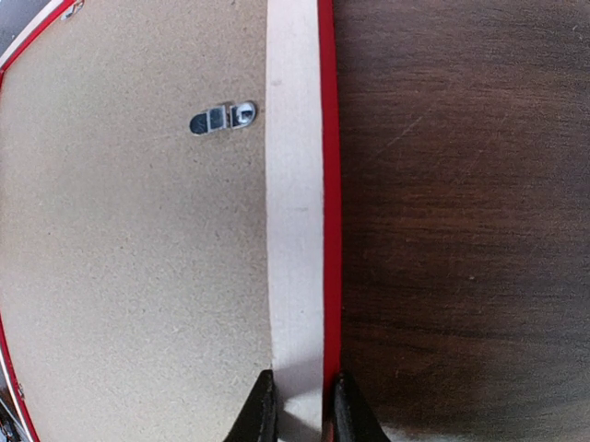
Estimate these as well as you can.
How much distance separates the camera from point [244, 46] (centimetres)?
10.3 cm

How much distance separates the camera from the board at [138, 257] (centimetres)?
12.2 cm

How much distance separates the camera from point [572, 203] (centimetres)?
7.1 cm

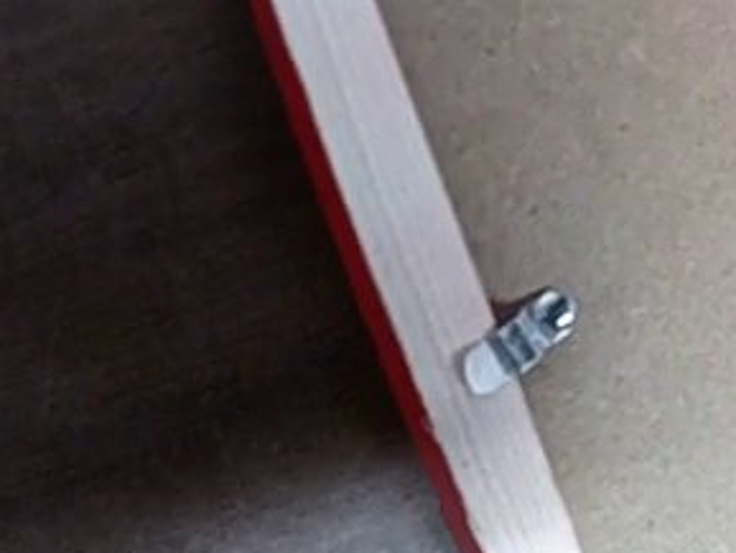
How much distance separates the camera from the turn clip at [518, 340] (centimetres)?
13.7 cm

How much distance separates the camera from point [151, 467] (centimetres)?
14.1 cm

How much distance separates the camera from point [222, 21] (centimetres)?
14.2 cm

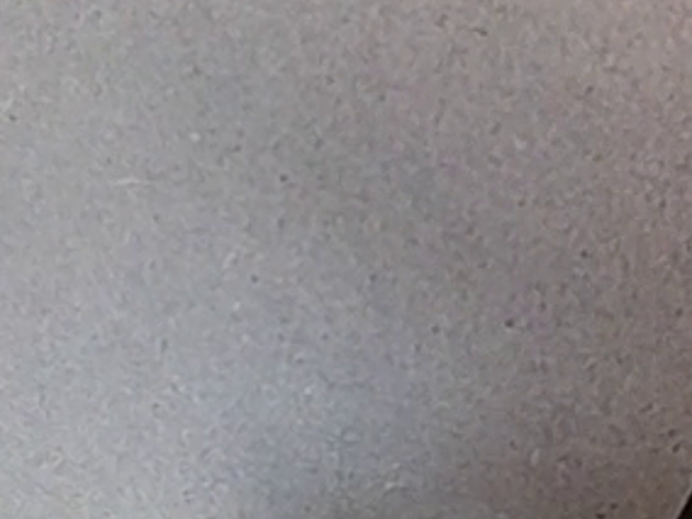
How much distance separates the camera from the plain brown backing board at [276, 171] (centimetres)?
10.7 cm

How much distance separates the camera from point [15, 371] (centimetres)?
13.6 cm

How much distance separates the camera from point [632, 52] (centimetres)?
8.4 cm

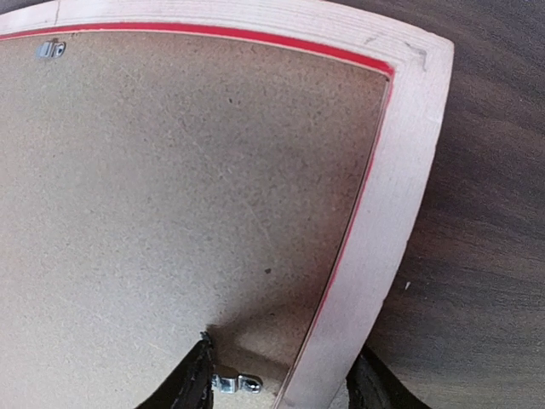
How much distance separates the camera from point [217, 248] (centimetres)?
9.6 cm

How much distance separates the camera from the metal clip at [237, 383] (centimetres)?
9.7 cm

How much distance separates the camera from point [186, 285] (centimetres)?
9.9 cm

